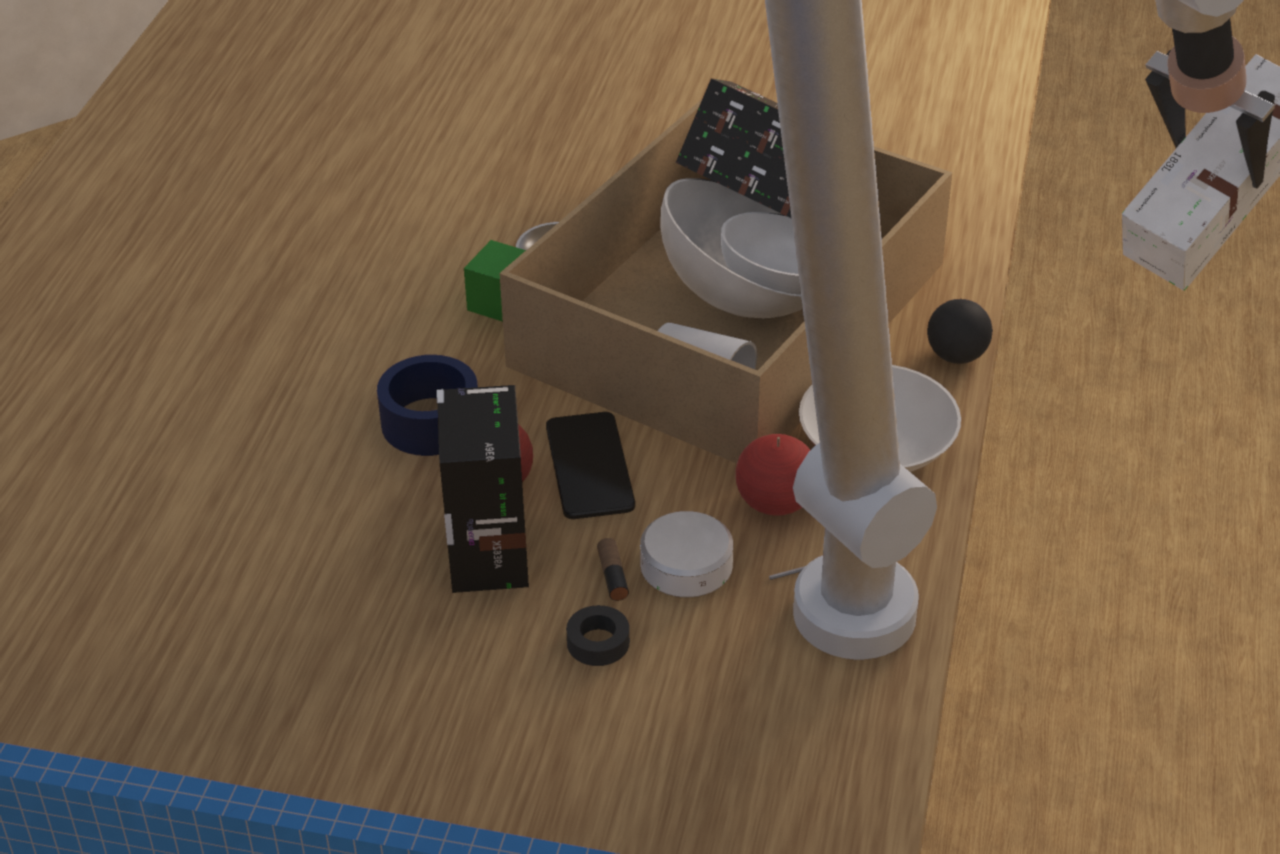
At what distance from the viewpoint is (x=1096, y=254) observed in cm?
375.4

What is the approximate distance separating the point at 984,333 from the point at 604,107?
2.103ft

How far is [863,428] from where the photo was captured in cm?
164.8

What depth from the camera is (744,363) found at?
2.073 metres

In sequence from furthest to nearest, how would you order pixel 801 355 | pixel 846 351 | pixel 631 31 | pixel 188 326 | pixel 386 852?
pixel 631 31 → pixel 188 326 → pixel 801 355 → pixel 846 351 → pixel 386 852

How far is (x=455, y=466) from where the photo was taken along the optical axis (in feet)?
5.833

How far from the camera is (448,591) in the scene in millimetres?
1881

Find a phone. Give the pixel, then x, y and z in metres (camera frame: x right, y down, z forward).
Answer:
(590,465), at (-0.048, 0.037, 1.997)

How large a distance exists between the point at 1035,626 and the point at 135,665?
161.6 centimetres

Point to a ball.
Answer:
(959, 331)

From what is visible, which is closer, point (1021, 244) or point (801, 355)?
point (801, 355)

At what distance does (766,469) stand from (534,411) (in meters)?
0.282

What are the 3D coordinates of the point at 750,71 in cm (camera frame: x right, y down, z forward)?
(13.7, -44.2, 255.7)

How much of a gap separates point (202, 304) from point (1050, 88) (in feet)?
7.972

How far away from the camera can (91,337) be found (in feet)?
7.112

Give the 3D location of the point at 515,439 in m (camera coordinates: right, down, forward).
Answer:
(-0.109, 0.011, 1.795)

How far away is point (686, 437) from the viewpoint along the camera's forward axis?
79.88 inches

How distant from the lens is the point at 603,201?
216.3cm
